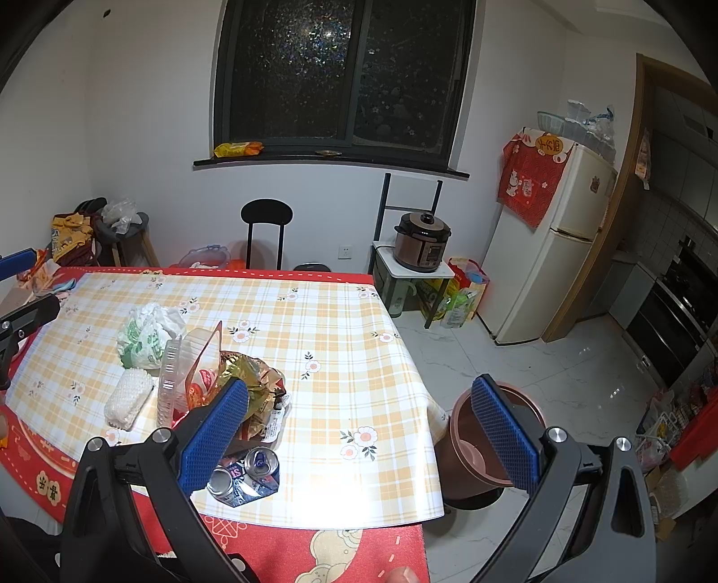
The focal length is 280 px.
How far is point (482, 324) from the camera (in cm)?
183.0
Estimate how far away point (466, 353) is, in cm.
160.3
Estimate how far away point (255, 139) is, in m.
1.24
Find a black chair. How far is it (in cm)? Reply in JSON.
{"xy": [267, 211], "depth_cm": 114.4}
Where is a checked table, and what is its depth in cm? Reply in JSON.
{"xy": [322, 322], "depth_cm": 62.9}
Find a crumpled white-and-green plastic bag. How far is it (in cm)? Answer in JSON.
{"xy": [146, 336], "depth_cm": 41.7}
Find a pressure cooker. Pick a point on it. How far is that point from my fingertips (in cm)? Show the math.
Where the fingertips would meet: pixel (359, 374), depth ≈ 12.9 cm
Pressure cooker: pixel (421, 242), depth ≈ 131.7 cm
Ahead = object depth − fingertip depth = 131.7 − 12.9 = 118.8 cm
Right of the fingertips ≈ 31.4 cm
Down from the fingertips ≈ -31.1 cm
Total distance = √(ahead² + right² + down²) = √(118.8² + 31.4² + (-31.1)²) = 126.8 cm
